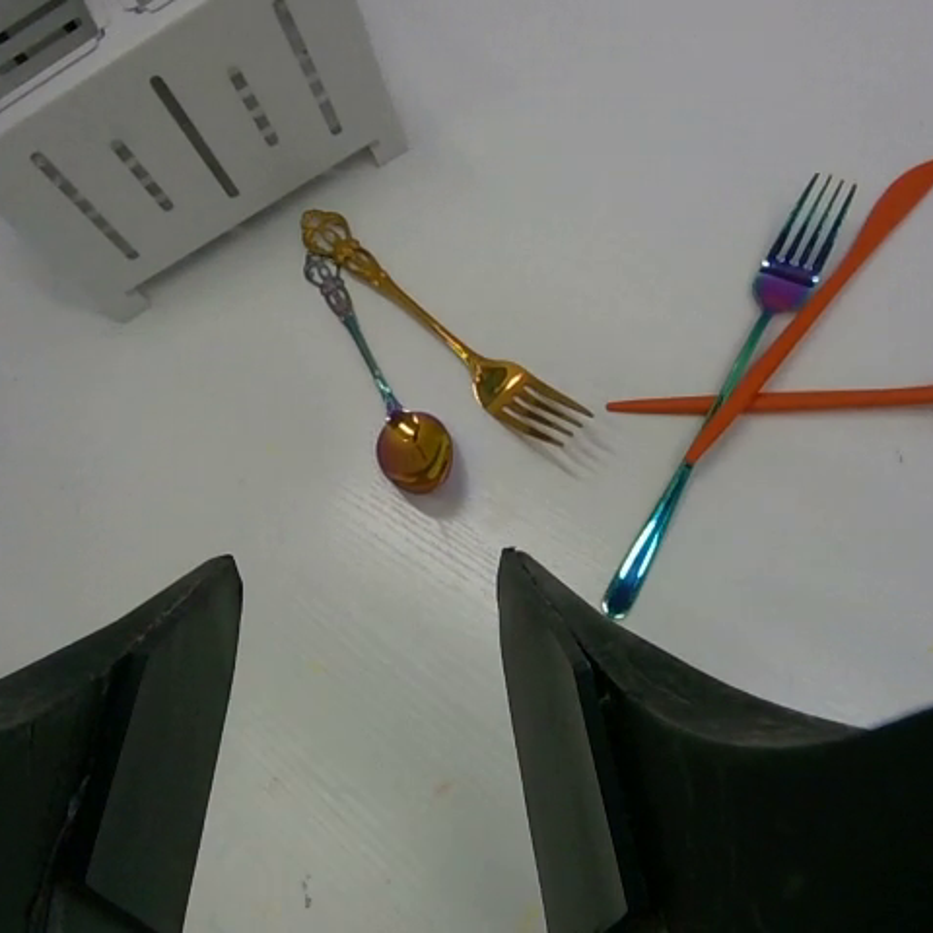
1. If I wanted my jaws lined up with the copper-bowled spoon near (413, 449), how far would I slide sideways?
Right: 0.014 meters
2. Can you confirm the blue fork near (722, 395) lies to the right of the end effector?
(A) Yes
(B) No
A
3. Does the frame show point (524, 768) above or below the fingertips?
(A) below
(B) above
A
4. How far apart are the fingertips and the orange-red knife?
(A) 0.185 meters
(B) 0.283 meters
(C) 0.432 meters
B
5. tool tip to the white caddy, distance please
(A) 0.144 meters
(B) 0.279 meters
B
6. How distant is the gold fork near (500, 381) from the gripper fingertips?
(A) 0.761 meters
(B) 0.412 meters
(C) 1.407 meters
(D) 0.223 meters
D
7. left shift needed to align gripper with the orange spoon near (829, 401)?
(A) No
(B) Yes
A
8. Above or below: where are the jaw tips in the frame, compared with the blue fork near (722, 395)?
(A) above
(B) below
B
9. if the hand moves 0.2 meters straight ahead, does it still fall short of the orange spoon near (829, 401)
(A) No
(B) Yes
A
